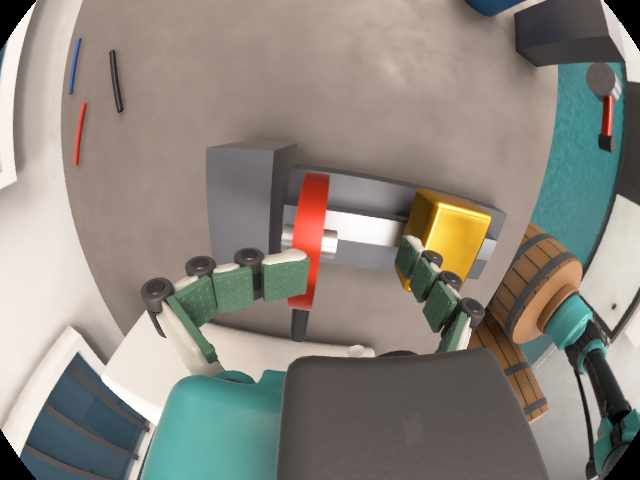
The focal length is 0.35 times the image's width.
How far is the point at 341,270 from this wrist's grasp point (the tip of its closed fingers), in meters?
0.179

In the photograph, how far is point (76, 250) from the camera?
37.9 cm

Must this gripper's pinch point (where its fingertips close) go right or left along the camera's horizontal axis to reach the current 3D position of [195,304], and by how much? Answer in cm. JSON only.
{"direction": "left", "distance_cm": 5.6}

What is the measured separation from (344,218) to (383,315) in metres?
0.221

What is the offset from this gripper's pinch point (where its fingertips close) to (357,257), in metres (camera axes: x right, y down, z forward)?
(0.041, 0.019, 0.121)

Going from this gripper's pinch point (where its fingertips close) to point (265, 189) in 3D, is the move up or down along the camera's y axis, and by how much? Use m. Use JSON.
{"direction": "up", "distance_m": 0.039}

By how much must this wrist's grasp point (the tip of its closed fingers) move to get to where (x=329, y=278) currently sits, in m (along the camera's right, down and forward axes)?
(0.009, 0.055, 0.180)

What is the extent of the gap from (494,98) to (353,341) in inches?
18.45

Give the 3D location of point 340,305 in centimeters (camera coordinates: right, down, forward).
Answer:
(3.3, 10.7, 35.4)

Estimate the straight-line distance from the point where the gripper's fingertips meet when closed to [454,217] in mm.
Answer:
111

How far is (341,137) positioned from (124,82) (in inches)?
14.05

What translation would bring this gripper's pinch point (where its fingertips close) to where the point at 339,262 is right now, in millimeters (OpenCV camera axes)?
(19, 25, 126)

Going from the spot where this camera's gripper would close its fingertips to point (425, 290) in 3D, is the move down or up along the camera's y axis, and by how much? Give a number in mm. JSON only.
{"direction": "down", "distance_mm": 26}

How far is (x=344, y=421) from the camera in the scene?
16 mm

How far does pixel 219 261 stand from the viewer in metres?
0.185

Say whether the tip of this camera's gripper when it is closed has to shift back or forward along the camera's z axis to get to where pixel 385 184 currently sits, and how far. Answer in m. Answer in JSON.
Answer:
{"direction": "forward", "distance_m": 0.079}

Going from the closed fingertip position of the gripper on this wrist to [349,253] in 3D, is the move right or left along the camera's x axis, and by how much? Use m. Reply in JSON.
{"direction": "right", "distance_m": 0.031}

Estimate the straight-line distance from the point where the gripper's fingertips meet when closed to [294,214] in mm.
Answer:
89

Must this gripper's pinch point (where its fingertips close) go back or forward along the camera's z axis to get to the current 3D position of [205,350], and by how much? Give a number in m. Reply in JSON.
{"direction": "back", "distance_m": 0.095}

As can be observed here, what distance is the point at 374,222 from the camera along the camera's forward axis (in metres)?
0.228
